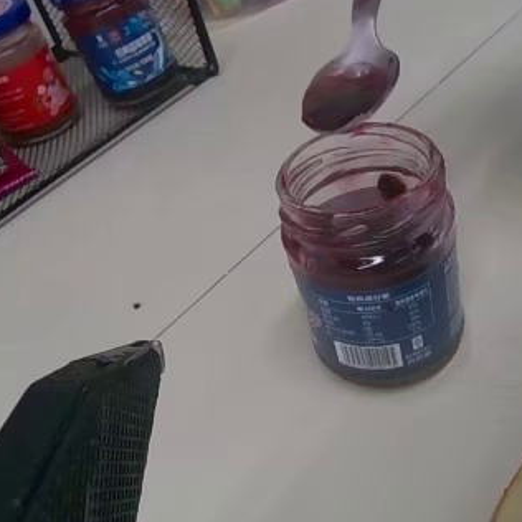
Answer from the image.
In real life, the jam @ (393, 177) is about 8.8cm long.
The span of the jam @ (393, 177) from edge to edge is 5.3cm.
